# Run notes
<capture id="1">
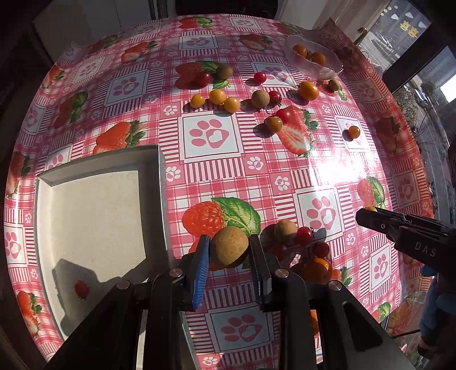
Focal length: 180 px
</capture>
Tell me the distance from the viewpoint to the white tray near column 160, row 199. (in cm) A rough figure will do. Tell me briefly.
Its depth is about 15 cm.
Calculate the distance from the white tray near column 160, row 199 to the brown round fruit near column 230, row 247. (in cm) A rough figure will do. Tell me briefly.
About 8 cm.
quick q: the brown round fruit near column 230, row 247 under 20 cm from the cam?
yep
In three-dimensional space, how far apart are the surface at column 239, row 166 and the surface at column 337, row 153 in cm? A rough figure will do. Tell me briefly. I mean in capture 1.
The distance is about 16 cm.
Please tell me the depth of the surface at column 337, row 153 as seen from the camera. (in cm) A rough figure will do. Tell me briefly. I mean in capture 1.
The camera is 23 cm from the surface at column 337, row 153.
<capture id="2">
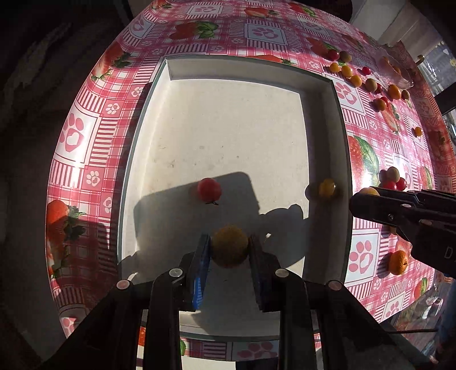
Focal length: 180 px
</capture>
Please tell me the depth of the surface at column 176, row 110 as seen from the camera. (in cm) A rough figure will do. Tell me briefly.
Roughly 18 cm.
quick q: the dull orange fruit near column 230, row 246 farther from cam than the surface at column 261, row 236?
nope
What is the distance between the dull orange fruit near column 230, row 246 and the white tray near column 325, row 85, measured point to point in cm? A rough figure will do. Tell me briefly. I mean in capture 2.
Straight line: 22 cm.
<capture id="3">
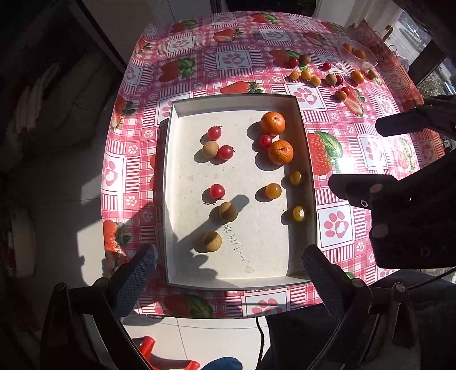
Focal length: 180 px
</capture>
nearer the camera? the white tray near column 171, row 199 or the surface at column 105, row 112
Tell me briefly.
The white tray near column 171, row 199, I think.
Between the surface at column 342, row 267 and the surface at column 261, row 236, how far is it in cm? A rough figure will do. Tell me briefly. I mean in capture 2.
Straight line: 9 cm.
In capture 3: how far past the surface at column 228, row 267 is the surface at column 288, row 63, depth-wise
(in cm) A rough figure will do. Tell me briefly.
The surface at column 288, row 63 sits 5 cm further back.
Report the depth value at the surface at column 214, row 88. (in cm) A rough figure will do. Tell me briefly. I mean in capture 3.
30 cm.
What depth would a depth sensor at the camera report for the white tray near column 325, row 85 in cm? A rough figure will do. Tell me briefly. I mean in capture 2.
17 cm or so.
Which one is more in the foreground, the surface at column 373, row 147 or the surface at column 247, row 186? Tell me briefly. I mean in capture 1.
The surface at column 247, row 186 is closer.
